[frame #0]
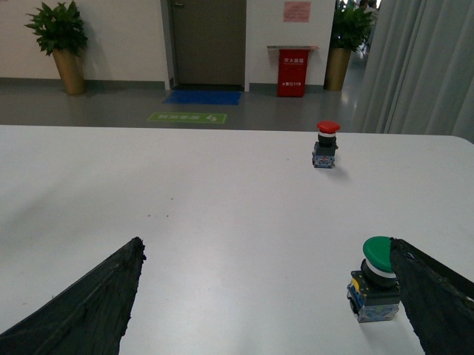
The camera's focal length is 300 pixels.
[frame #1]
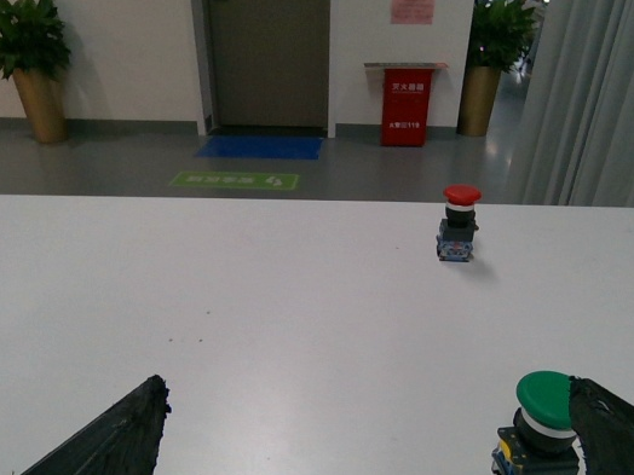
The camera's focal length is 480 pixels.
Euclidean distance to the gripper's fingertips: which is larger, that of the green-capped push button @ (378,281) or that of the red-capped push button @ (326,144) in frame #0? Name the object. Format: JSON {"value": "red-capped push button"}
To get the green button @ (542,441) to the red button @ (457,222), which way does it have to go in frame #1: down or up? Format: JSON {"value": "up"}
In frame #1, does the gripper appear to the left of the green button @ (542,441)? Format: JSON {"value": true}
